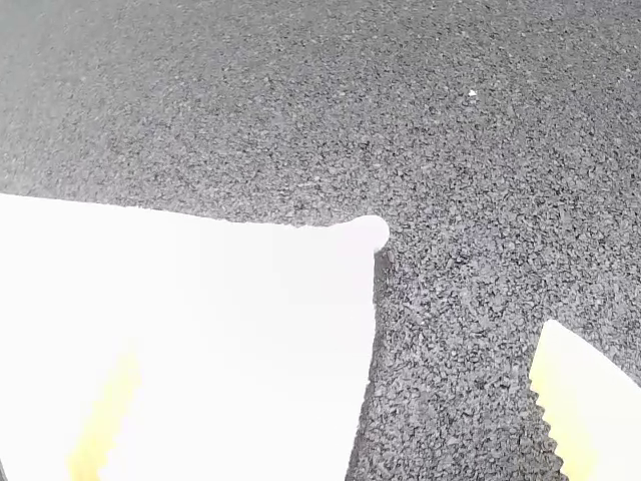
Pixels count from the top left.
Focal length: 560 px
Distance of the spot at 160,17 from the lens? I need it in mm. Tell me briefly.
275 mm, roughly.
How far does the spot at 358,453 sit from the spot at 311,121? I need it in mm. Tell me briefly.
121 mm or so.
Distance of the spot at 358,453 from the lens? I need it in mm. Tell me briefly.
About 137 mm from the camera.
